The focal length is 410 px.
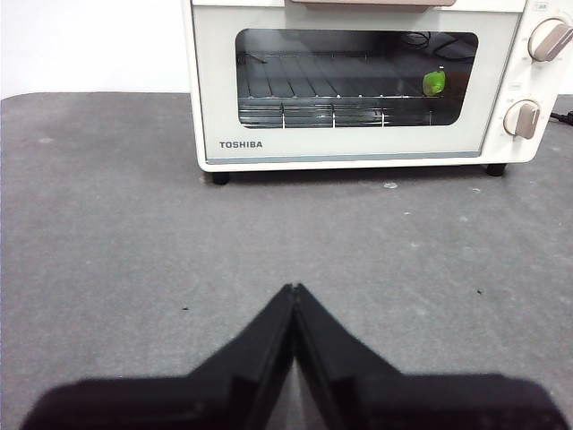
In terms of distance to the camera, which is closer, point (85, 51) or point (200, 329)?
point (200, 329)

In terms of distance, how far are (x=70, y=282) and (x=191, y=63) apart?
0.664ft

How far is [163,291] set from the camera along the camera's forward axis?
0.993 feet

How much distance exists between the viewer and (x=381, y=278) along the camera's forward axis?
12.66 inches

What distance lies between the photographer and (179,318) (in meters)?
0.281

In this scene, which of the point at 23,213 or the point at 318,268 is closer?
the point at 318,268

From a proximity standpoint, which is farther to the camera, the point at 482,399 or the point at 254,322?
the point at 254,322

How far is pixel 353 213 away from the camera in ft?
1.310

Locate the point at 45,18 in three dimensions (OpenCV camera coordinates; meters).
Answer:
(-0.388, -0.309, 0.635)

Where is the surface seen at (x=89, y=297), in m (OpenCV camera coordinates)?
(-0.147, 0.059, 0.295)

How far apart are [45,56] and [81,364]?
0.608 meters

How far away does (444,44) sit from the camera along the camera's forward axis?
0.375 meters

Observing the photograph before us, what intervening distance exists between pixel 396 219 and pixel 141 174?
280 mm

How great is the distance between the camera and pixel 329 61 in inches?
14.63

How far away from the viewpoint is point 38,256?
330 mm

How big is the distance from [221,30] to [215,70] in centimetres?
3.3

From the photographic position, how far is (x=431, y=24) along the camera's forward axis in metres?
0.360

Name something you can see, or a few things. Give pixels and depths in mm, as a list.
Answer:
- eggplant (433, 83): 397 mm
